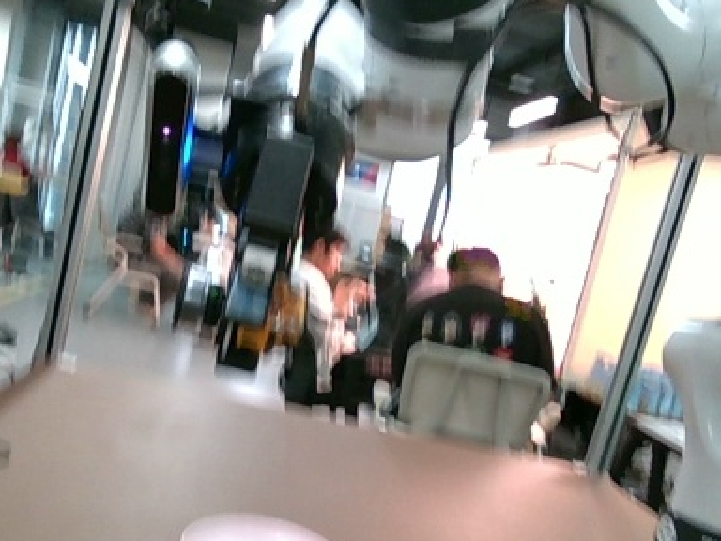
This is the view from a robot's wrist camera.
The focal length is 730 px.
[request] Which is farther from the spot the photo was taken from, the surface at <320, 523> or the surface at <72, 280>?
[reply] Between the surface at <320, 523> and the surface at <72, 280>, the more distant from the lens is the surface at <72, 280>.
[request] Say whether the surface at <122, 421> is located less than 0.69m from the camera that shot this. Yes or no?
[reply] no
[request] What's the range from the camera to the surface at <449, 59> in m? No need to be exact.
[reply] The surface at <449, 59> has a depth from the camera of 0.5m.
[request] Report the depth value at the surface at <658, 245>. Use m. No need to be exact.
[reply] The surface at <658, 245> appears at a camera distance of 1.6m.
[request] Depth ordering question: the surface at <515, 391> in front of the surface at <184, 479> relative to the camera? Yes or no?
[reply] no
[request] Find the distance between the surface at <72, 280> and the surface at <515, 391>. Use m. No need to be exact.
[reply] Measured in 3D, the distance from the surface at <72, 280> to the surface at <515, 391> is 1.3m.
[request] Determine the distance from the surface at <449, 59> to the surface at <320, 523>. Use m. No need to be exact.
[reply] A straight line from the surface at <449, 59> to the surface at <320, 523> would be 0.7m long.
